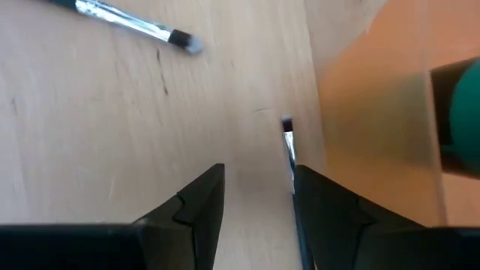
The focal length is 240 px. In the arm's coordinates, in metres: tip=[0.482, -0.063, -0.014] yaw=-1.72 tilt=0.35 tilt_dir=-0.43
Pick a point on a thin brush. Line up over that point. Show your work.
Thin brush: at (289, 146)
Where the gripper would land: (262, 174)
Gap right in the picture ≈ 0.010 m
Gap up in the picture ≈ 0.013 m
Picture right, in the arm's axes = (cos(yaw), sin(yaw)) = (cos(-1.72), sin(-1.72)) = (-0.149, -0.989)
Picture up, in the arm's axes = (-sin(yaw), cos(yaw)) = (0.989, -0.149)
Move = gap right * picture right + gap up * picture up = 0.010 * (-0.149, -0.989) + 0.013 * (0.989, -0.149) = (0.011, -0.012) m
Goal = tip + move = (0.482, -0.063) + (0.011, -0.012) = (0.493, -0.075) m
Length of the move = sqrt(0.011^2 + (-0.012)^2) = 0.016 m
Lined up before moving (within 0.02 m)? 0.016 < 0.02, so yes
